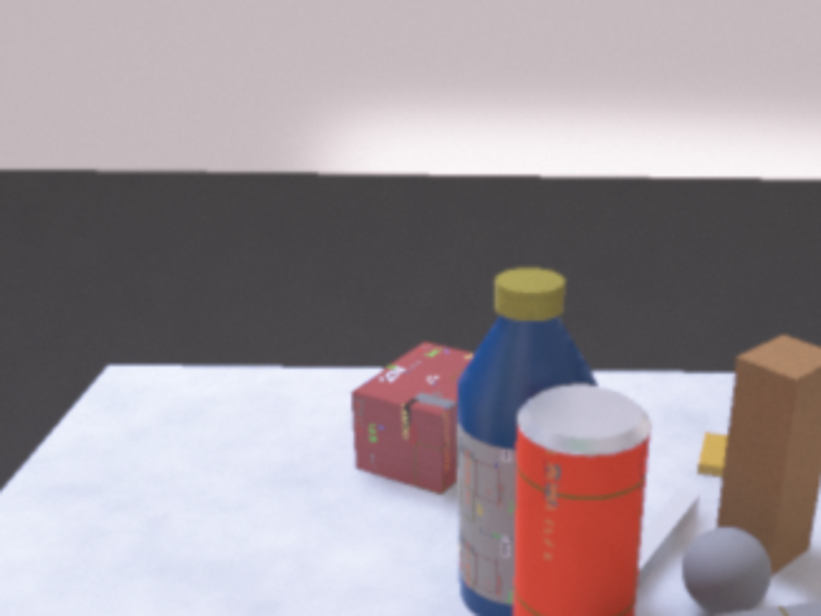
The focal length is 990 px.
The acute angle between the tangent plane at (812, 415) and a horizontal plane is 90°.
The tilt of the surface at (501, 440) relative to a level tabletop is 90°.
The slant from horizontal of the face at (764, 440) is 90°.
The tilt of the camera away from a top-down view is 68°.
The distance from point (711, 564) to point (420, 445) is 19 cm.
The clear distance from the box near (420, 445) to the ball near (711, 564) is 15 cm.
